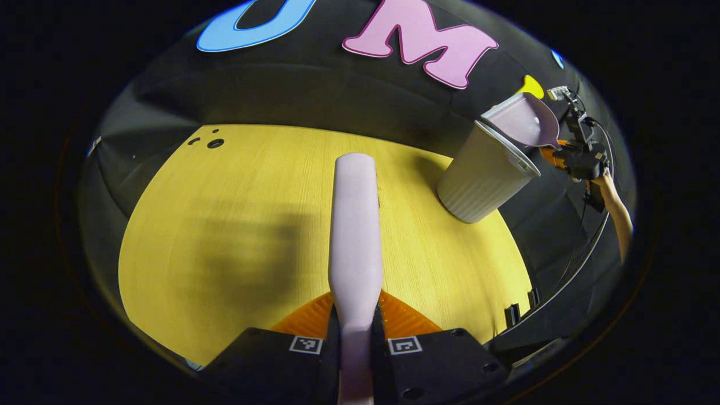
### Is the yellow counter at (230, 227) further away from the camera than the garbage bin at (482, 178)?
No

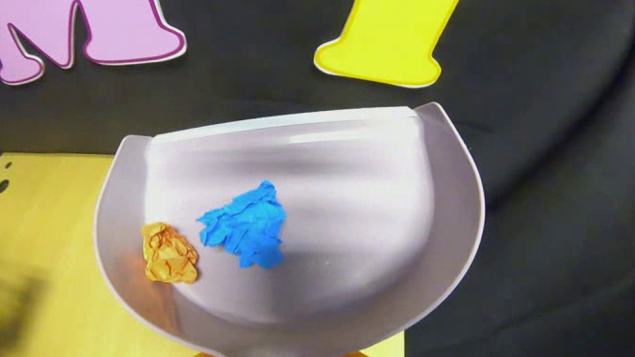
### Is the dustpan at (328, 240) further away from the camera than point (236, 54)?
No

